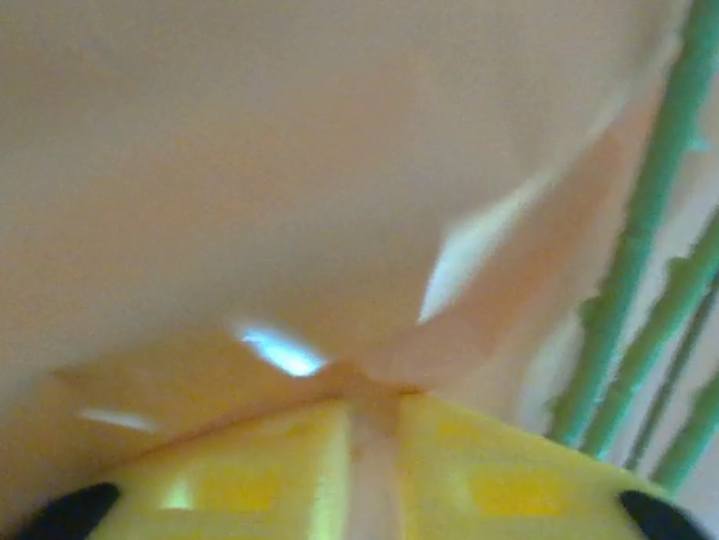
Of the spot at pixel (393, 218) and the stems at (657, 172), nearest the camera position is the spot at pixel (393, 218).
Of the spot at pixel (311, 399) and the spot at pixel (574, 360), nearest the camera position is the spot at pixel (311, 399).
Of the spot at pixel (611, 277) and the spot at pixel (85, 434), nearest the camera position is the spot at pixel (85, 434).
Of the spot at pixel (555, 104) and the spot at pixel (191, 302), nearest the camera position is the spot at pixel (191, 302).
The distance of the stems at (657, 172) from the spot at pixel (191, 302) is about 9.3 centimeters.
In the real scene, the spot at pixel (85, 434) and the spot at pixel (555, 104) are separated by 7.4 centimeters, point to point.
